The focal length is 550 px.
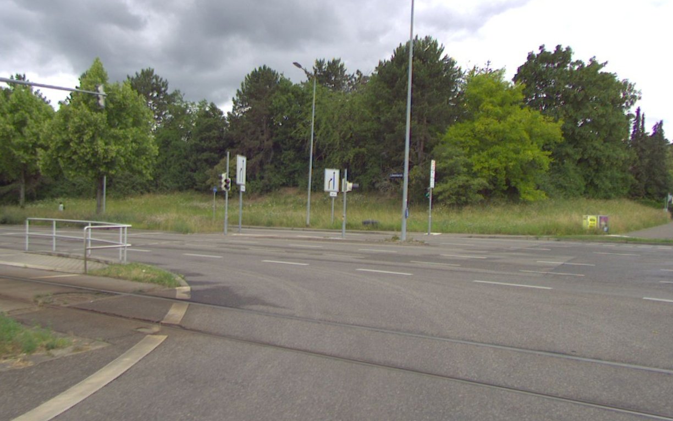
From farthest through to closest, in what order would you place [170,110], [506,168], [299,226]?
[170,110], [506,168], [299,226]

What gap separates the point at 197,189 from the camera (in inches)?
2338

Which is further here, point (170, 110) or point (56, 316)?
point (170, 110)

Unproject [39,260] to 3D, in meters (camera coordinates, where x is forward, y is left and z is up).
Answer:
(14.48, 8.41, -1.35)

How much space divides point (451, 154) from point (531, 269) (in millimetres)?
32281

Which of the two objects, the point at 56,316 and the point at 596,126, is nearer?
the point at 56,316

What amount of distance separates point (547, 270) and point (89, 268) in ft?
38.7

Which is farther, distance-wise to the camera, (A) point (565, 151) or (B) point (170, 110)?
(B) point (170, 110)

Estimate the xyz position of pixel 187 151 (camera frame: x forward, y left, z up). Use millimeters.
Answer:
(60280, 16828, 6447)

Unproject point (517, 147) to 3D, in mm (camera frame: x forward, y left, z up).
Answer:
(48599, -14897, 5111)

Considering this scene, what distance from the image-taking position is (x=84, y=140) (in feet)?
100

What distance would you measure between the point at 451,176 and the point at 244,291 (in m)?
38.9

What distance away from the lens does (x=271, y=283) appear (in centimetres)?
1129

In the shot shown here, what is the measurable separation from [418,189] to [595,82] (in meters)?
23.6

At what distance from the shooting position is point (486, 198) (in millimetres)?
46627

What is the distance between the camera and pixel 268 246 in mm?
21579

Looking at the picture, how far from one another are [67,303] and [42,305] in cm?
42

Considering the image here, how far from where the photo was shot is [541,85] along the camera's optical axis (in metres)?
60.6

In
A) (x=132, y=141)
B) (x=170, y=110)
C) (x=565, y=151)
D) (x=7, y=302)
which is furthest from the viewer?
(x=170, y=110)

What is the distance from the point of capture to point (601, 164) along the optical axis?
58123 mm

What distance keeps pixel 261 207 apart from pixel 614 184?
3525 centimetres

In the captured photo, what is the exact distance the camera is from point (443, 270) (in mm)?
14664

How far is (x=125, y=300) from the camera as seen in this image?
8.85m
